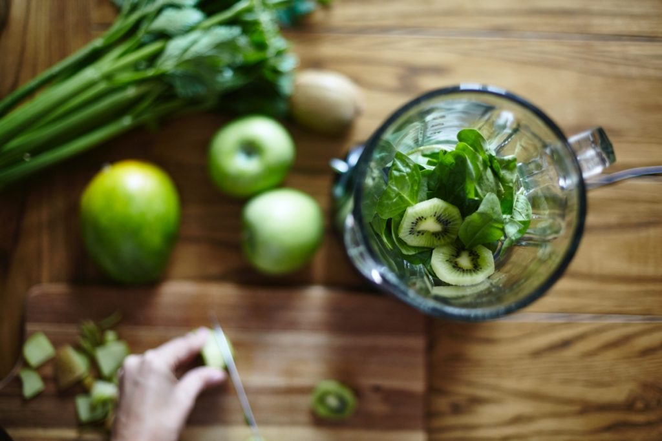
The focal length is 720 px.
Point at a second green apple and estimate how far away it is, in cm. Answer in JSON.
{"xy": [250, 156], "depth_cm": 64.3}
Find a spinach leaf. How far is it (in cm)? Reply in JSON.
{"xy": [400, 187], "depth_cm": 47.0}
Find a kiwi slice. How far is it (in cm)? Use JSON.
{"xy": [430, 223], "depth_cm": 46.2}
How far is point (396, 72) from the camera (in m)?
0.68
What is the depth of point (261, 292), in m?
0.65
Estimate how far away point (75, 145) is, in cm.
64.3
